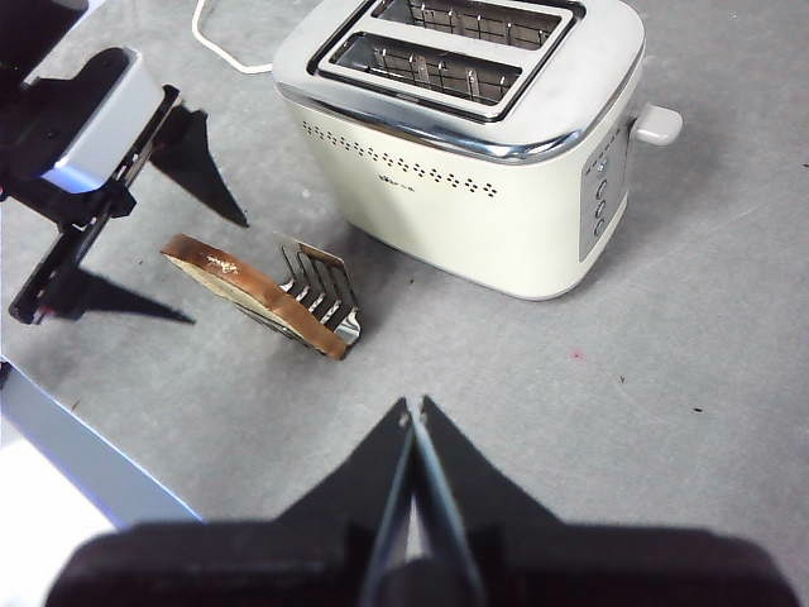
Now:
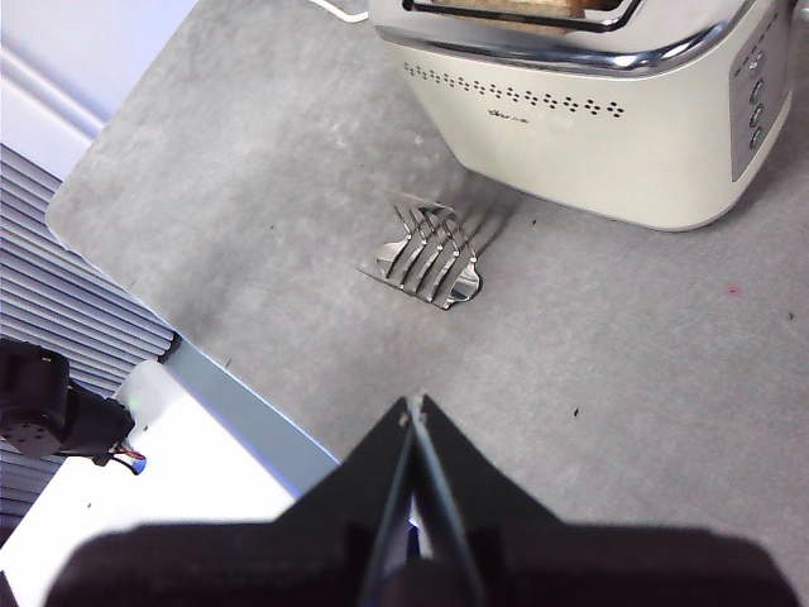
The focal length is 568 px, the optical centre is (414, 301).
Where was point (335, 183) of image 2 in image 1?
[216, 225]
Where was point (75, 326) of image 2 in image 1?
out of view
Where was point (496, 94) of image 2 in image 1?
[387, 162]
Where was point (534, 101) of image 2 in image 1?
[421, 173]
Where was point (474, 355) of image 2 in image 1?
[348, 405]
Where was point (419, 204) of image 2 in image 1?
[302, 254]
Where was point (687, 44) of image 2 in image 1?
[550, 144]
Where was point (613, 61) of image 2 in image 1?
[490, 149]
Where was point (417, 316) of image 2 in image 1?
[294, 363]
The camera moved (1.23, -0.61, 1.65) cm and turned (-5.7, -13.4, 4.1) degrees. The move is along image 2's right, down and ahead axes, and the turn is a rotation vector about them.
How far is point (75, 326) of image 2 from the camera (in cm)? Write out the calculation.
In image 1: out of view, so can't triangulate
Depth by eye ≈ 135.4 cm
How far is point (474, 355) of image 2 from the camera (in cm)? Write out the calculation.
In image 1: (348, 405)
Lens distortion: small
Corrected for the turn = (348, 405) rotated by (5.7, 13.4, -4.1) degrees = (487, 347)
Disparity in x = 487 - 474 = 13 px
Pixels from centre = 487 - 414 = 73 px
Depth = (focal length × move right - pixels from centre × move ahead) / disparity = (568 × 1.23 - 73 × 1.65) / 13 = (698.64 - 120.45) / 13 = 578.19 / 13 = 44.5 cm
